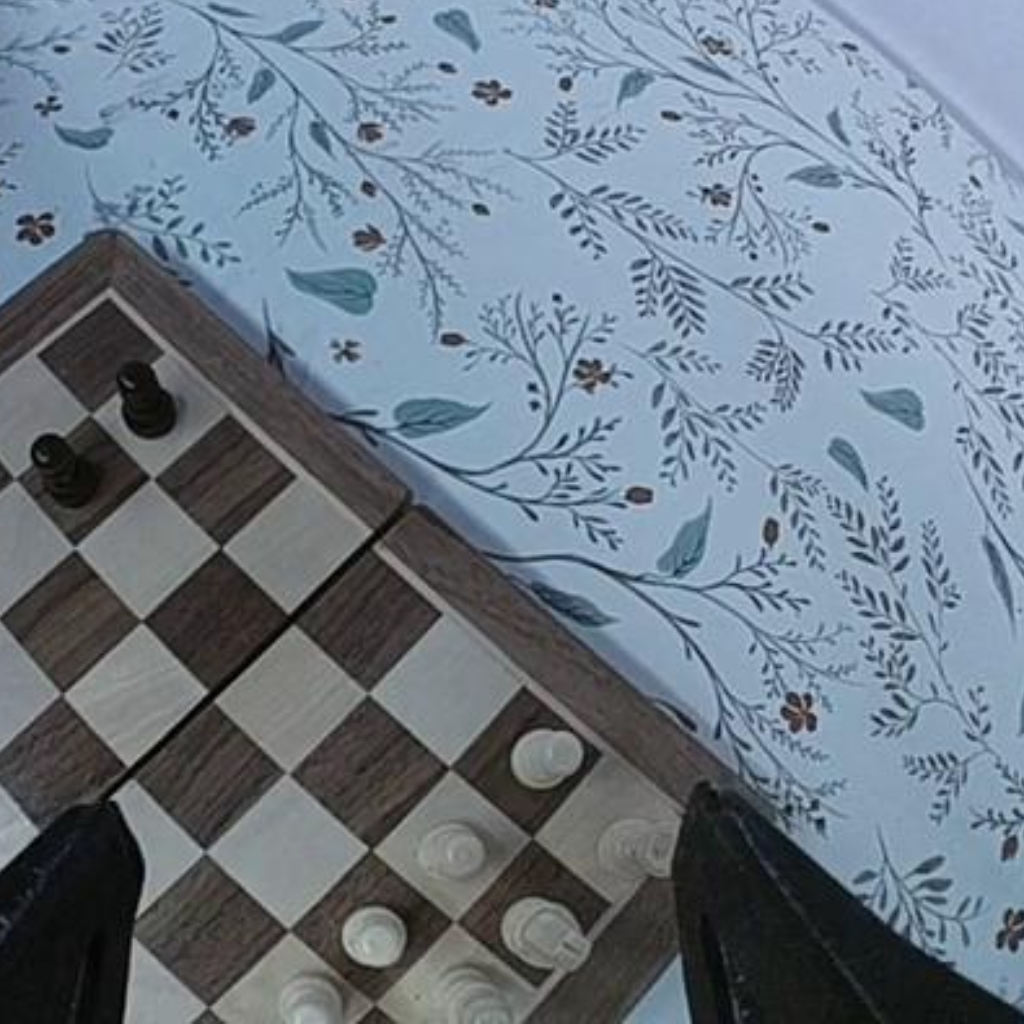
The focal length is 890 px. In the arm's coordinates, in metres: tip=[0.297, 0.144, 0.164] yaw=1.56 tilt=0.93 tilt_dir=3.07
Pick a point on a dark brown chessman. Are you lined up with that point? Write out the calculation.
Dark brown chessman: pixel (146, 403)
Spot straight below the gripper: (358, 836)
Error right in the image ~ -0.061 m
Error up in the image ~ 0.117 m
Image right, in the arm's axes = (cos(yaw), sin(yaw)) = (cos(1.56), sin(1.56)) = (0.011, 1.000)
Image up, in the arm's axes = (-sin(yaw), cos(yaw)) = (-1.000, 0.011)
Move = error right * image right + error up * image up = -0.061 * (0.011, 1.000) + 0.117 * (-1.000, 0.011) = (-0.118, -0.060) m
Goal = tip + move = (0.297, 0.144) + (-0.118, -0.060) = (0.179, 0.084) m
Length of the move = sqrt((-0.118)**2 + (-0.060)**2) = 0.132 m
Lined up (within 0.02 m)? 0.132 >= 0.02, so no
